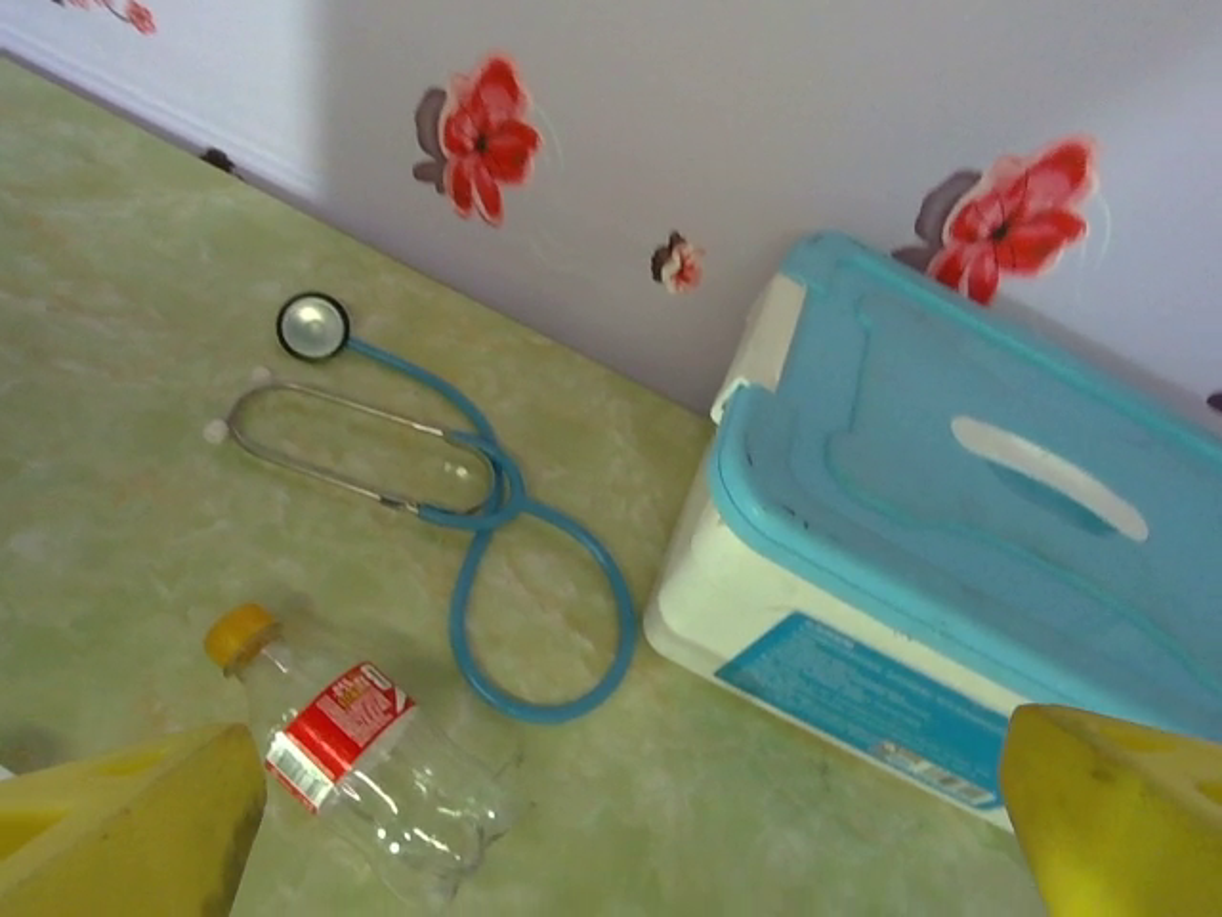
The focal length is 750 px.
the spot where the bottle at pixel 350,746 is: what camera-relative move (left/right, up/down, forward/back) gets the light-blue lid at pixel 936,467 there?
A: right by 26.1 centimeters, down by 11.5 centimeters and back by 4.1 centimeters B: left by 26.1 centimeters, down by 11.5 centimeters and back by 4.1 centimeters C: left by 26.1 centimeters, up by 11.5 centimeters and back by 4.1 centimeters D: right by 26.1 centimeters, up by 11.5 centimeters and back by 4.1 centimeters
B
which direction does the light-blue lid need to be dragged to reach the stethoscope, right or left?
A: right B: left
B
If the stethoscope were pushed to the bottle, would it move closer to the viewer or farther from the viewer?
A: closer B: farther
A
